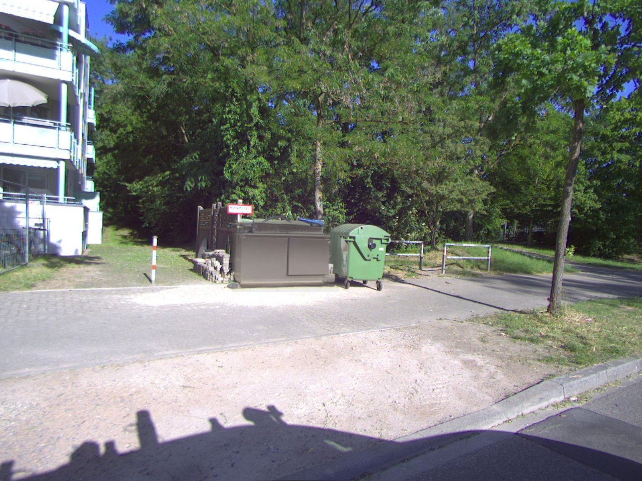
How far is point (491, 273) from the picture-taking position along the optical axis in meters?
13.6

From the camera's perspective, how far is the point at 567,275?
15.0 m

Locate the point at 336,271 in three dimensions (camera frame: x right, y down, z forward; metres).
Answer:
(0.36, 0.71, 9.55)

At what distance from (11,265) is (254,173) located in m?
6.98

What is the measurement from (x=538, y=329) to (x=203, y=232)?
901 cm

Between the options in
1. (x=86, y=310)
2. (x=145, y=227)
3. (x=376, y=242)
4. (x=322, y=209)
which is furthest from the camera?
(x=145, y=227)

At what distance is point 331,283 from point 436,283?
3024 mm

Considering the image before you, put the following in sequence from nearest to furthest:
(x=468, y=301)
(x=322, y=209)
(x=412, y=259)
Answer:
(x=468, y=301) → (x=322, y=209) → (x=412, y=259)

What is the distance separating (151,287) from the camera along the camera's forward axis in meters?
7.21

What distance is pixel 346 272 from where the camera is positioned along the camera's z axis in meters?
9.03

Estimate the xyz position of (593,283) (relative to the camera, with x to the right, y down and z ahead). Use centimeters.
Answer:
(841, 129, 1267)

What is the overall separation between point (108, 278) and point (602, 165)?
1219 inches

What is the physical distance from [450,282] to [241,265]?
5789 millimetres

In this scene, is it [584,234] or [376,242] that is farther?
[584,234]

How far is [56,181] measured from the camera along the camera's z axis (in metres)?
14.2

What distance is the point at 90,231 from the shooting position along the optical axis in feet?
72.6

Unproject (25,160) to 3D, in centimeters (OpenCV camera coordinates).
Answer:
(-1072, -280, 1379)

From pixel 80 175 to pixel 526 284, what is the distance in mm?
30574

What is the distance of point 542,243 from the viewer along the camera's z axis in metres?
29.5

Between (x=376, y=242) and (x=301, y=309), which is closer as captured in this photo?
(x=301, y=309)

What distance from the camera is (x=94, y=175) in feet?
118

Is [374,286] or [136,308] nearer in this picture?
[136,308]

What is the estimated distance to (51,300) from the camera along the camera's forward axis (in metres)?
5.85
